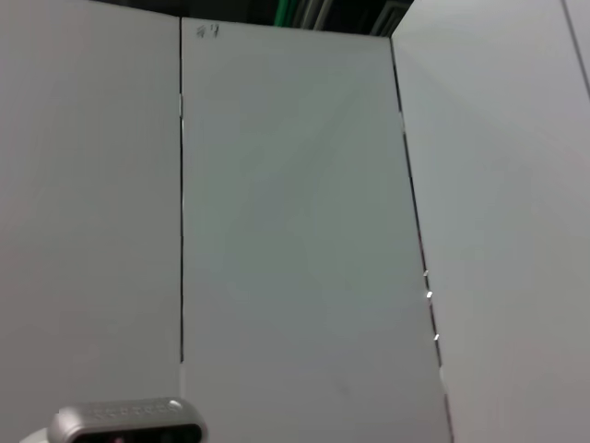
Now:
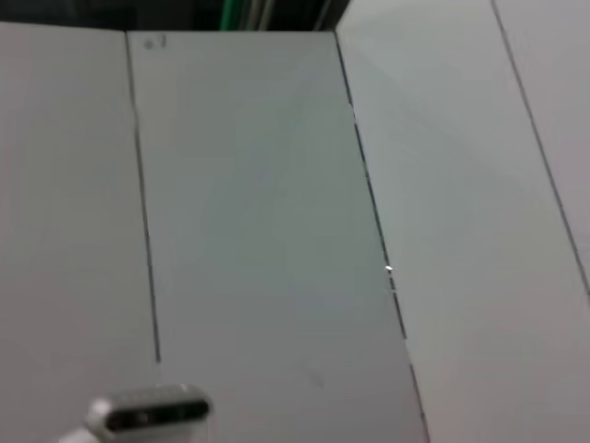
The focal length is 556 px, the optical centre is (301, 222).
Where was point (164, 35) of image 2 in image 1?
[218, 25]
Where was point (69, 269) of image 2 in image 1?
[100, 248]
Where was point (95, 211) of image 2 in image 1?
[132, 193]
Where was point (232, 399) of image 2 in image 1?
[251, 399]
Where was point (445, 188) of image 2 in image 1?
[496, 200]
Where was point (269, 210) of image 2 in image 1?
[307, 210]
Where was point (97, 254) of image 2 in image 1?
[129, 236]
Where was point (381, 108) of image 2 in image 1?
[432, 115]
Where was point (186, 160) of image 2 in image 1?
[228, 150]
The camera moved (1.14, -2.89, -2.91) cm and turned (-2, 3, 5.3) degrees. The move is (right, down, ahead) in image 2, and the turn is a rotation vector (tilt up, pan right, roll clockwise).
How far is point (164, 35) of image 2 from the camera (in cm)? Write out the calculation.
Match in image 1: (218, 25)
Lens distortion: small
With the camera's turn undone = (218, 25) rotated by (2, -3, -5.3) degrees = (167, 11)
Parallax in y = 11 - 35 = -24 px
Pixels from centre = 11 - 222 = -211 px
Depth = (focal length · move down - pixels from centre · move ahead) / parallax = (556 · (-2.89) - (-211) · (-2.91)) / (-24) = (-1606.84 - 614.01) / (-24) = -2220.85 / (-24) = 92.5 cm
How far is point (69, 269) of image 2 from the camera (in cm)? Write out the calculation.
Match in image 1: (100, 248)
Lens distortion: small
With the camera's turn undone = (100, 248) rotated by (2, -3, -5.3) degrees = (69, 249)
Parallax in y = 249 - 269 = -20 px
Pixels from centre = 249 - 222 = 27 px
Depth = (focal length · move down - pixels from centre · move ahead) / parallax = (556 · (-2.89) - 27 · (-2.91)) / (-20) = (-1606.84 - (-78.57)) / (-20) = -1528.27 / (-20) = 76.4 cm
